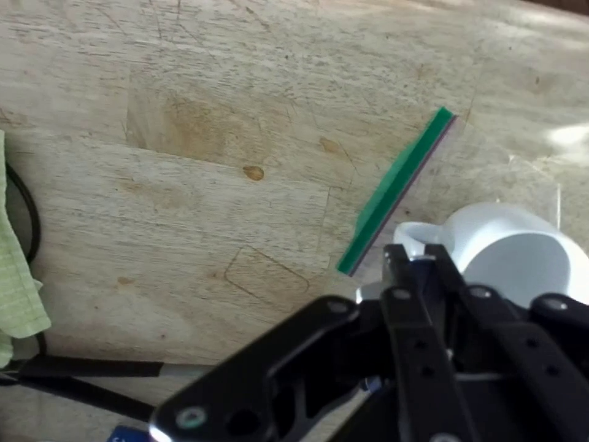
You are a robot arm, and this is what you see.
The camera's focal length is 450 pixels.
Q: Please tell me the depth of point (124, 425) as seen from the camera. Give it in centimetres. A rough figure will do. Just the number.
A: 47
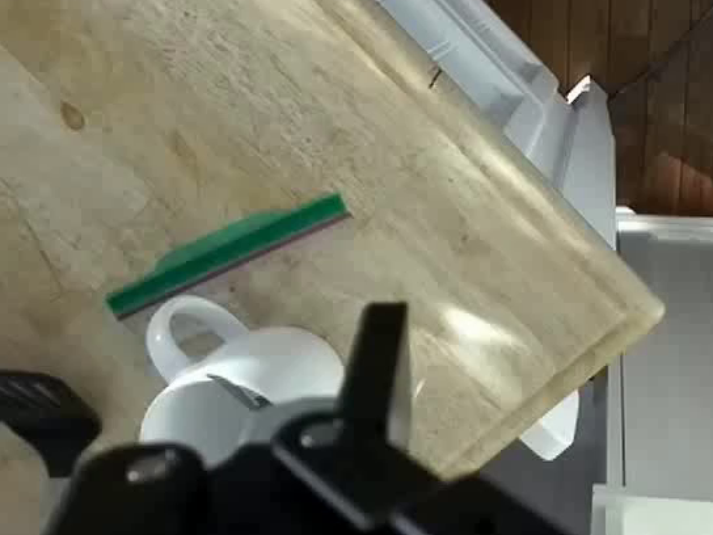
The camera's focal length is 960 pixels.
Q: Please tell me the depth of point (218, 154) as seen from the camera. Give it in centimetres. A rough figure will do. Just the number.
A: 57
